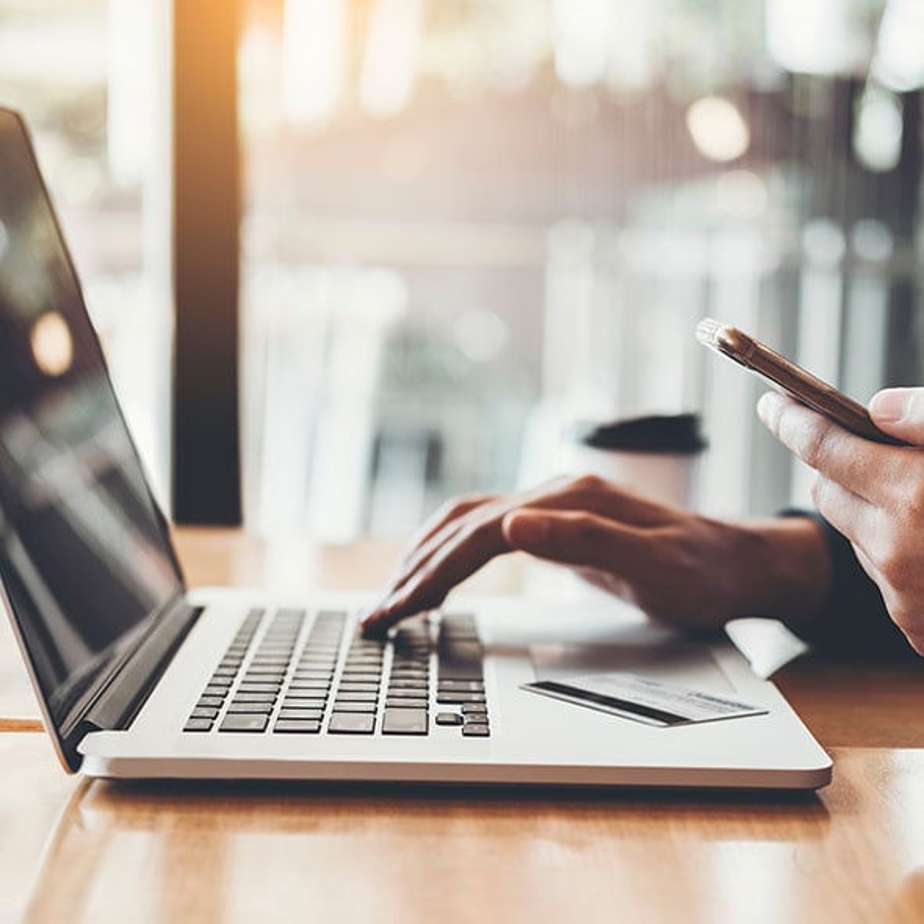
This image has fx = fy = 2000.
**I'd like to know which is nearer the camera: the credit card or the spot at pixel column 627, row 537. Use a full sentence.**
Depth-wise, of the credit card and the spot at pixel column 627, row 537, the nearer is the credit card.

**How far does the laptop keyboard lie from the point of view of this shot? I need it in cm. Use a full sentence.**
The estimated depth of the laptop keyboard from the camera is 81.1 cm.

**Am I right that the smartphone at pixel column 791, row 378 is closer to the camera than the spot at pixel column 755, row 577, or not?**
Yes

**Could you check if the spot at pixel column 335, row 794 is closer to the camera than 46 cm?**
No

**What's the z-distance of the spot at pixel column 896, row 575 from the camera? I need it in cm. Use a full sentence.**
In camera coordinates, the spot at pixel column 896, row 575 has a depth of 76.8 cm.

